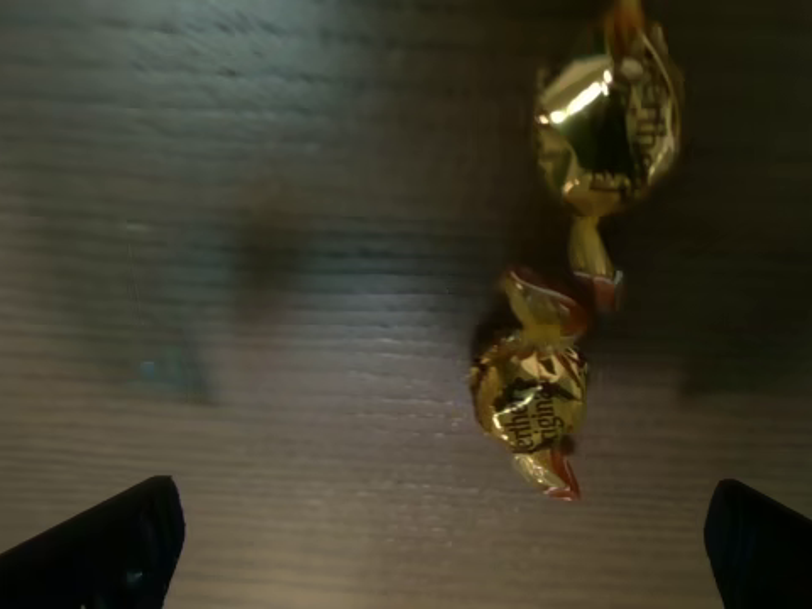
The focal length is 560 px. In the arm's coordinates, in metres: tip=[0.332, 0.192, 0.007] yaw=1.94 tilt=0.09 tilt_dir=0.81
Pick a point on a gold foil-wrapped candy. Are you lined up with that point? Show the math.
Gold foil-wrapped candy: at (528, 371)
Spot straight below the gripper: (448, 407)
Gap right in the picture ~ 0.014 m
Gap up in the picture ~ 0.017 m
Picture right, in the arm's axes = (cos(yaw), sin(yaw)) = (cos(1.94), sin(1.94)) = (-0.361, 0.933)
Picture up, in the arm's axes = (-sin(yaw), cos(yaw)) = (-0.933, -0.361)
Move = gap right * picture right + gap up * picture up = 0.014 * (-0.361, 0.933) + 0.017 * (-0.933, -0.361) = (-0.021, 0.007) m
Goal = tip + move = (0.332, 0.192) + (-0.021, 0.007) = (0.311, 0.199) m
Distance to move = sqrt((-0.021)**2 + 0.007**2) = 0.022 m
Lined up (within 0.02 m)? 0.022 >= 0.02, so no
